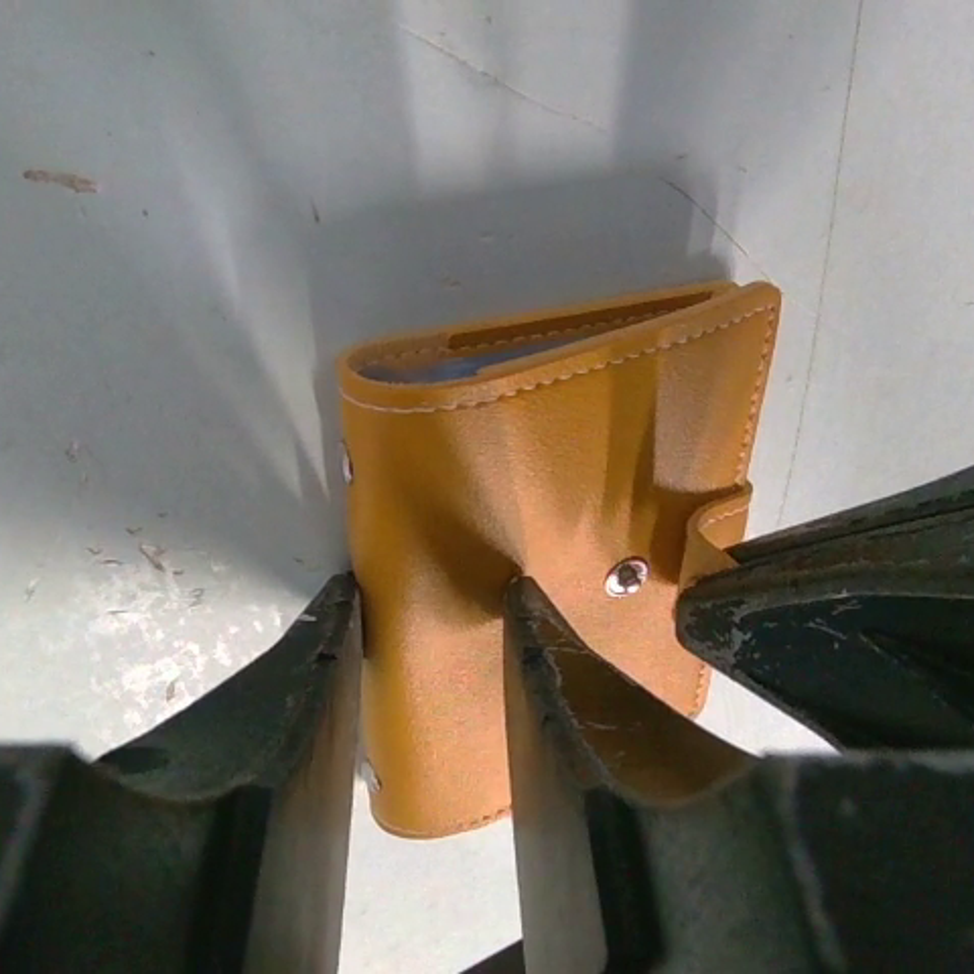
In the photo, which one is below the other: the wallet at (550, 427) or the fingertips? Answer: The fingertips.
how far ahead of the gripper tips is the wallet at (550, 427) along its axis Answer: About 7 millimetres.
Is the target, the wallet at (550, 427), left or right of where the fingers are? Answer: Right.
